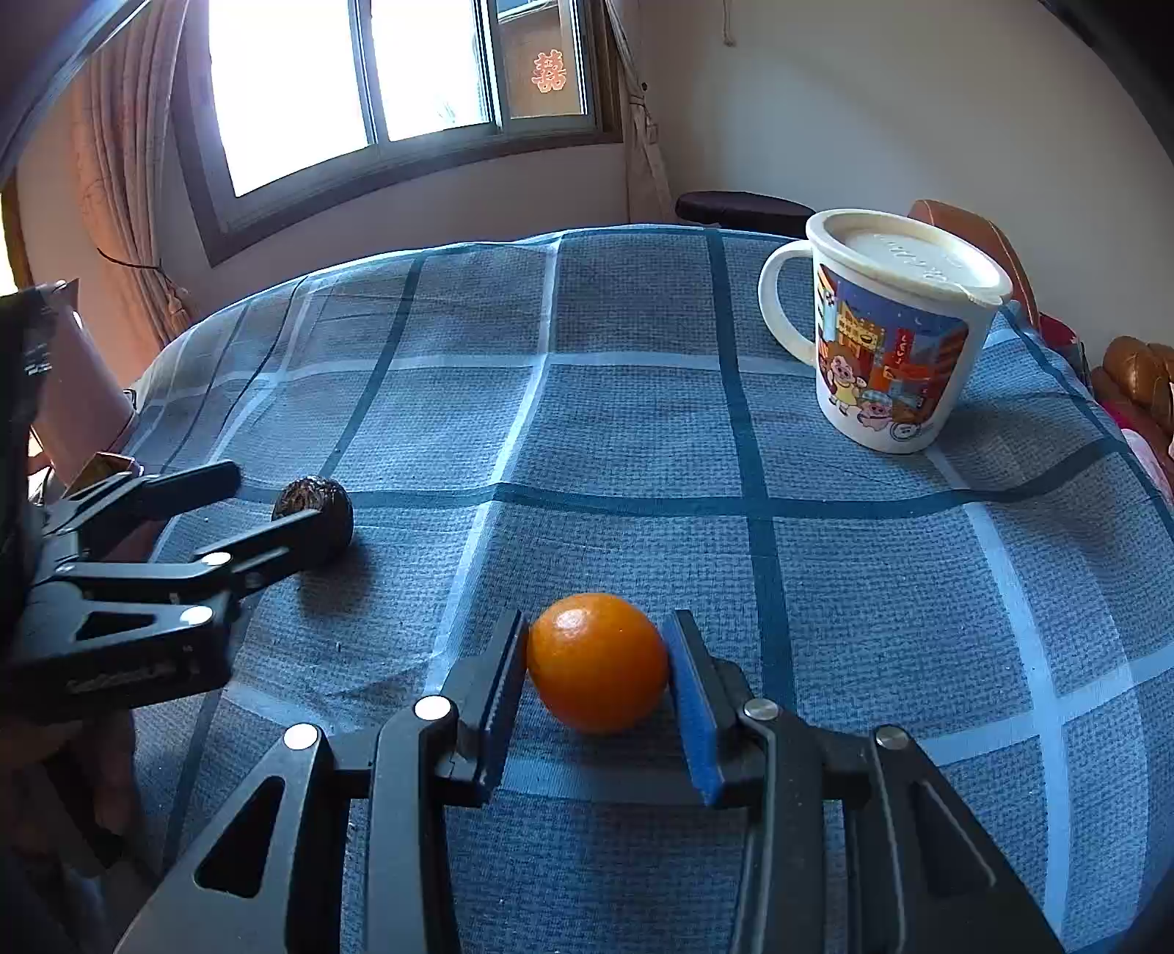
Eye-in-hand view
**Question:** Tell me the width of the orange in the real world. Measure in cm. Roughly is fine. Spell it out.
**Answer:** three centimetres

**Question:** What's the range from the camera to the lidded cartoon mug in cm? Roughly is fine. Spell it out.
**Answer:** fourteen centimetres

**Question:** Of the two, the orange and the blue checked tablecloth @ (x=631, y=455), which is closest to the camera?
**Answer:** the orange

